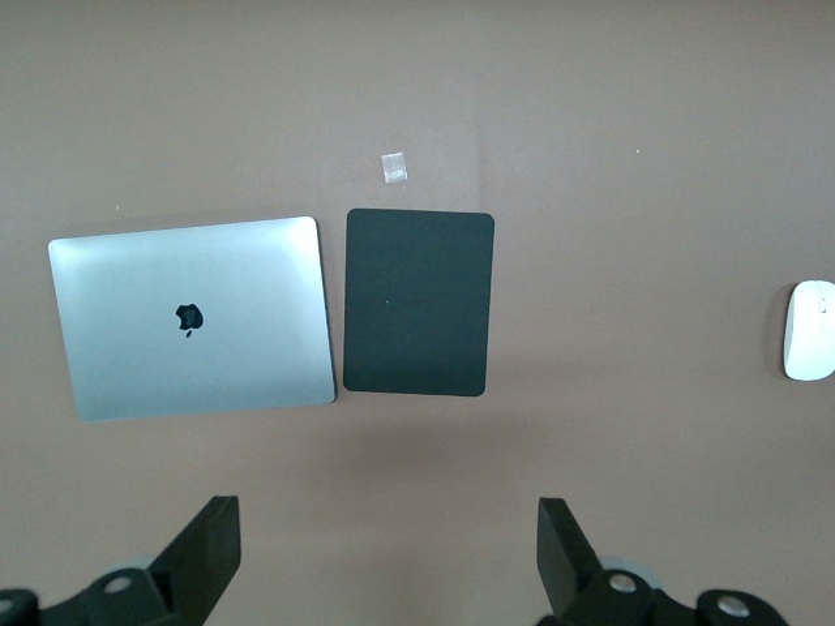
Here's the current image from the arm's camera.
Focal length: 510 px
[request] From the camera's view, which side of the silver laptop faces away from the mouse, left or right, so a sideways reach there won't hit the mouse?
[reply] Left.
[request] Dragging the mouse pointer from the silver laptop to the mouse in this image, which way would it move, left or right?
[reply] Right.
